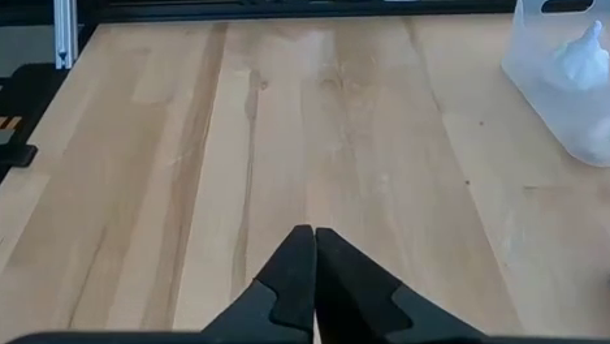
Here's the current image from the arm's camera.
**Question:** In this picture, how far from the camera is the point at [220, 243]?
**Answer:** 12.9 inches.

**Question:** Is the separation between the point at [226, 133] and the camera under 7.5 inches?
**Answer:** Nope.

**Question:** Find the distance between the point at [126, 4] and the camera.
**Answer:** 22.6 inches.

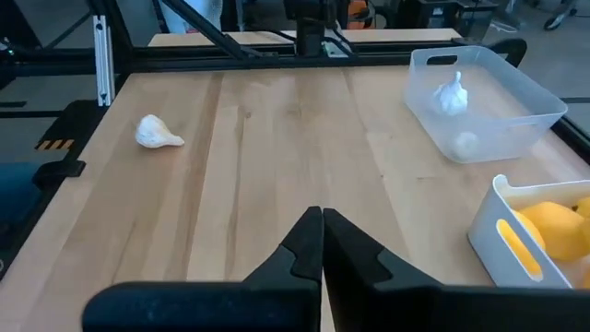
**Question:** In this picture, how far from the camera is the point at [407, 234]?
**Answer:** 13.4 inches.

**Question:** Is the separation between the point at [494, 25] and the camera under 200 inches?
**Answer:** Yep.

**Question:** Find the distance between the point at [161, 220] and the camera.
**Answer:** 13.7 inches.

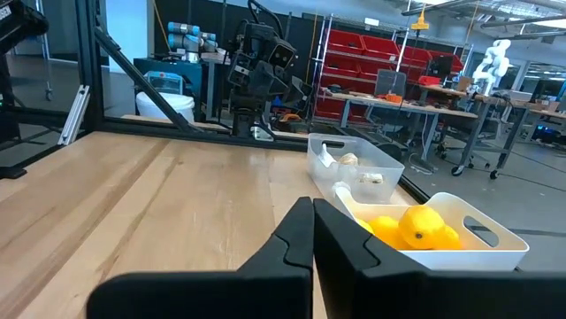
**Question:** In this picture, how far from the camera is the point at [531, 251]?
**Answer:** 82.5 inches.

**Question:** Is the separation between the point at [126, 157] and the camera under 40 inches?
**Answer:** Yep.

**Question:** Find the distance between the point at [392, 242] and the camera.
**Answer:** 14.1 inches.

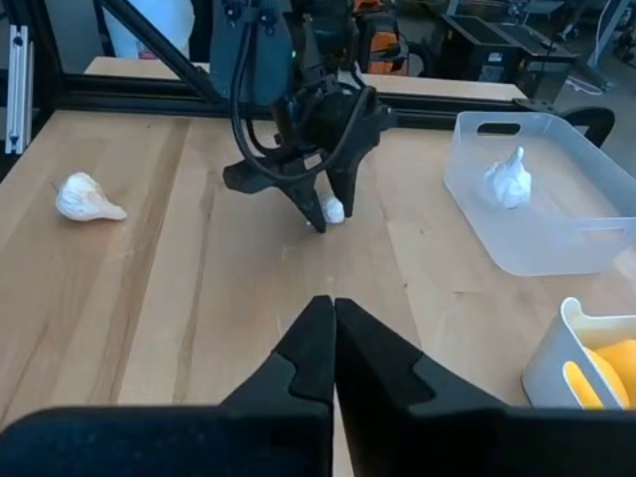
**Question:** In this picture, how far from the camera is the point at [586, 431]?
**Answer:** 1.4 inches.

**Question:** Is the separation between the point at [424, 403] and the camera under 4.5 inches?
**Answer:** Yep.

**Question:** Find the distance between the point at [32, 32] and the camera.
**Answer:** 20.0 inches.

